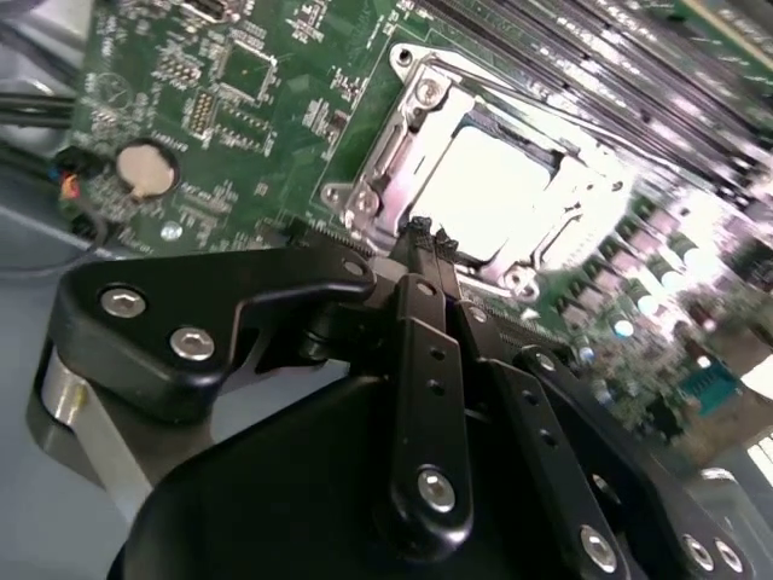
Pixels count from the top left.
Which half of the frame is the worse place to drop a tool that must not touch the coin battery at pixel (145, 169), left or right?
left
If this photo were placed immediately to the right of another photo, would the coin battery at pixel (145, 169) be closer to the join than to this photo's outer edge?
yes
